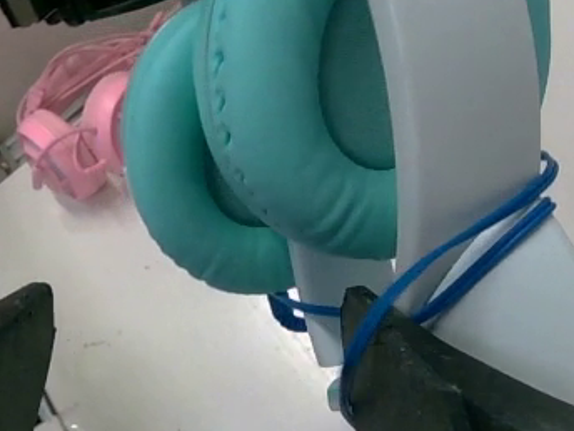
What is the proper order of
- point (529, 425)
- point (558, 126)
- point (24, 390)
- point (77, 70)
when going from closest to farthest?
point (529, 425) → point (24, 390) → point (558, 126) → point (77, 70)

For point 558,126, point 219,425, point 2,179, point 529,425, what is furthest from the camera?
point 2,179

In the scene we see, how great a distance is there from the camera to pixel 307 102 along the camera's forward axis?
0.14 meters

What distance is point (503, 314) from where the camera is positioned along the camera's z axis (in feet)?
0.43

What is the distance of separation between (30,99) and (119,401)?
0.32 metres

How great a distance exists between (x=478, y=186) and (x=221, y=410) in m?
0.46

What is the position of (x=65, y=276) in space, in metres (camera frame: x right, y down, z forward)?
(-0.228, 0.063, 0.658)

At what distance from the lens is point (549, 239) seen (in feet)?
0.44

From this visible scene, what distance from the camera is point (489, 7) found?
0.12 meters

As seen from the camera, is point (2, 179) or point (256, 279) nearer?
point (256, 279)

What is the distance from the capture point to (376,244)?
0.15 meters

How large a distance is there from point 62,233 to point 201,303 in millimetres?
192

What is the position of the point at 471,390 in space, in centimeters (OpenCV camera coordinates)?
(2.4, 2.3, 8.8)

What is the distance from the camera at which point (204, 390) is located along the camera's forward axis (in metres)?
0.56

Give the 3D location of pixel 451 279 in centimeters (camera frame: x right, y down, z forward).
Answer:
(3.2, 1.3, 13.4)

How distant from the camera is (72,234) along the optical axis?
0.68 meters

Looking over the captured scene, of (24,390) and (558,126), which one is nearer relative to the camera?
(24,390)

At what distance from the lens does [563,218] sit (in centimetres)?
55.5

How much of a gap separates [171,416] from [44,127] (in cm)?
30.1

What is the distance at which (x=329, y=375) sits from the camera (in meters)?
0.54

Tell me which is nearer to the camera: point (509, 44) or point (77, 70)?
point (509, 44)

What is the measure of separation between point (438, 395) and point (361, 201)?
0.212 feet
